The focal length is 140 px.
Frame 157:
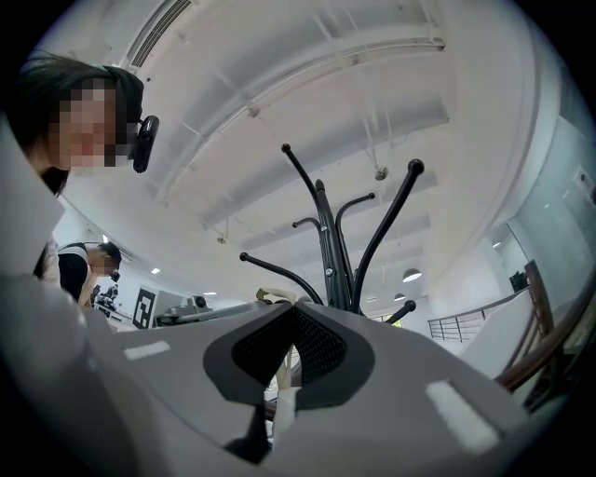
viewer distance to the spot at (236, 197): 2.6 meters
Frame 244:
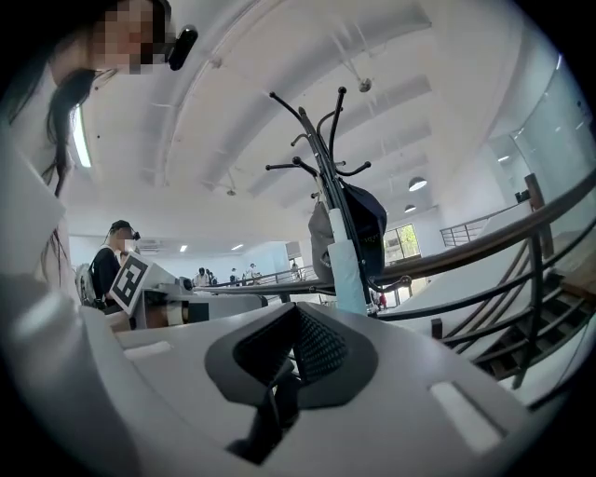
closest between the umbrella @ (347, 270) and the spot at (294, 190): the umbrella @ (347, 270)
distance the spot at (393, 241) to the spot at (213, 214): 7.0 meters
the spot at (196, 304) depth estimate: 0.1 meters
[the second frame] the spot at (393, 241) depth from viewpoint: 5.6 meters
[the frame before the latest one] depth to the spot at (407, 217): 2.8 meters
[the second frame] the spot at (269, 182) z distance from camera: 3.7 meters
